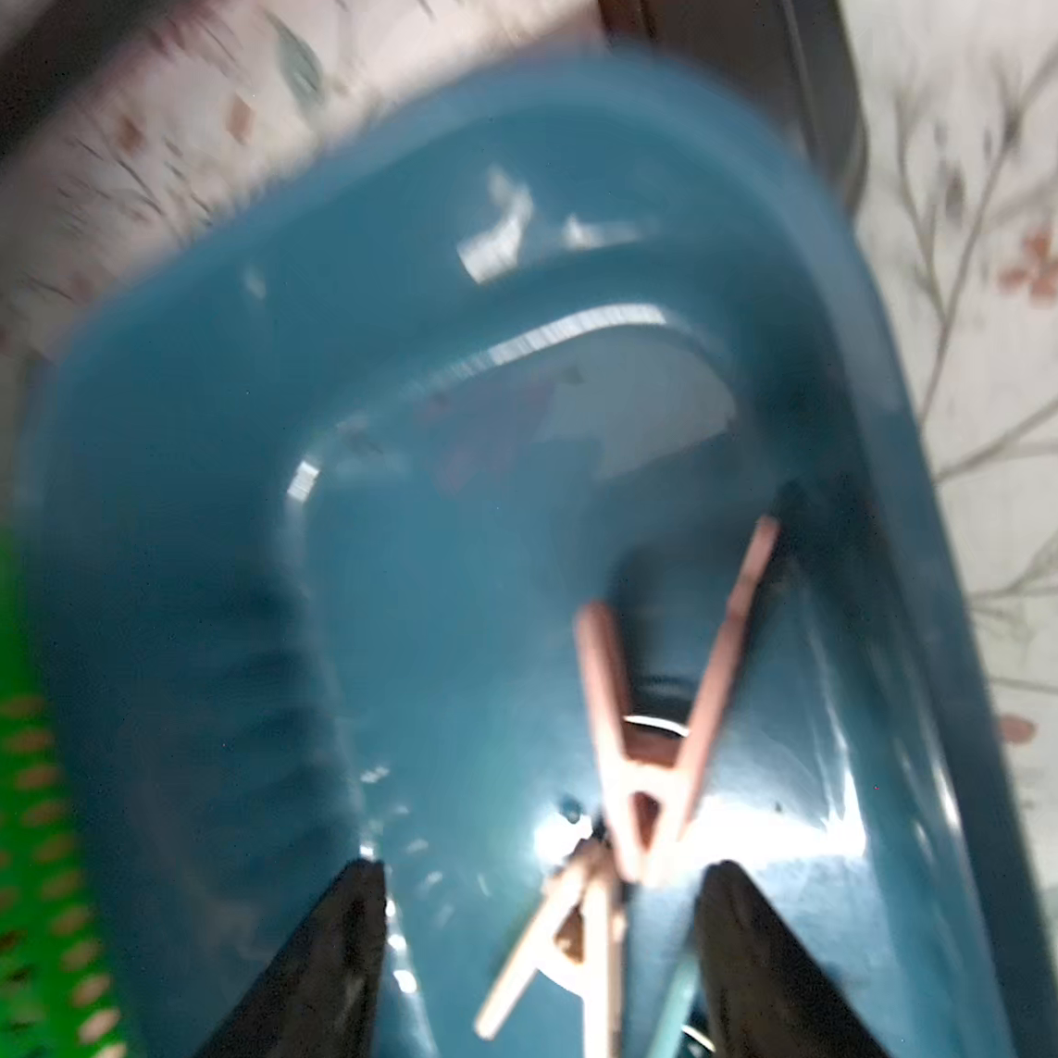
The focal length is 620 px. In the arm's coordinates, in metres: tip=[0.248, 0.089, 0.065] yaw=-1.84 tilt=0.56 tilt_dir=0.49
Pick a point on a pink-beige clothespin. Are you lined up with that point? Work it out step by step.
Pink-beige clothespin: at (647, 758)
Where the gripper would land: (622, 794)
Gap right in the picture ≈ 0.004 m
Gap up in the picture ≈ 0.006 m
Picture right, in the arm's axes = (cos(yaw), sin(yaw)) = (cos(-1.84), sin(-1.84)) = (-0.266, -0.964)
Picture up, in the arm's axes = (-sin(yaw), cos(yaw)) = (0.964, -0.266)
Move = gap right × picture right + gap up × picture up = 0.004 × (-0.266, -0.964) + 0.006 × (0.964, -0.266) = (0.005, -0.005) m
New position = tip + move = (0.248, 0.089) + (0.005, -0.005) = (0.253, 0.084) m
Length of the move = √(0.005² + (-0.005)²) = 0.007 m
Lined up (within 0.02 m)? 0.007 < 0.02, so yes
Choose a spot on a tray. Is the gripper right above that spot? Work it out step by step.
Tray: at (189, 457)
Where the gripper would land: (622, 794)
Gap right in the picture ≈ -0.104 m
Gap up in the picture ≈ 0.065 m
Picture right, in the arm's axes = (cos(yaw), sin(yaw)) = (cos(-1.84), sin(-1.84)) = (-0.266, -0.964)
Picture up, in the arm's axes = (-sin(yaw), cos(yaw)) = (0.964, -0.266)
Move = gap right × picture right + gap up × picture up = -0.104 × (-0.266, -0.964) + 0.065 × (0.964, -0.266) = (0.090, 0.083) m
New position = tip + move = (0.248, 0.089) + (0.090, 0.083) = (0.338, 0.172) m
Length of the move = √(0.090² + 0.083²) = 0.122 m
Lined up (within 0.02 m)? 0.122 ≥ 0.02, so no
